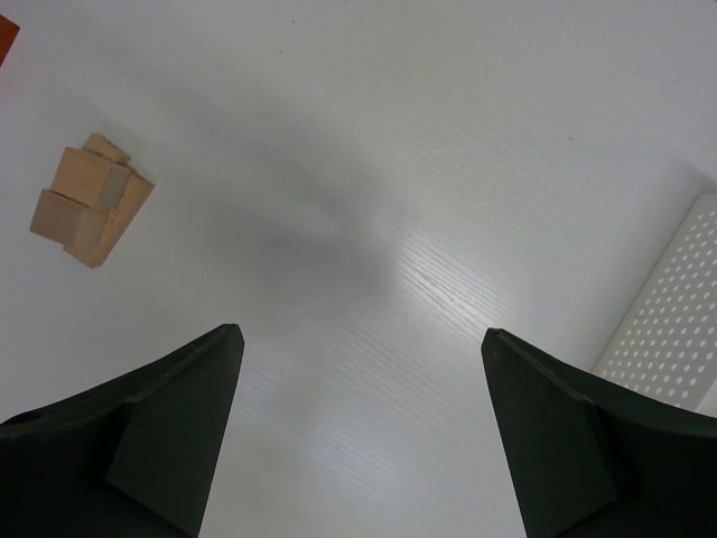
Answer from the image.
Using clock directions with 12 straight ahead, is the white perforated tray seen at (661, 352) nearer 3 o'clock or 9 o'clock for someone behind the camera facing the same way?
3 o'clock
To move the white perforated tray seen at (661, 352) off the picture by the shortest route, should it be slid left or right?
Right
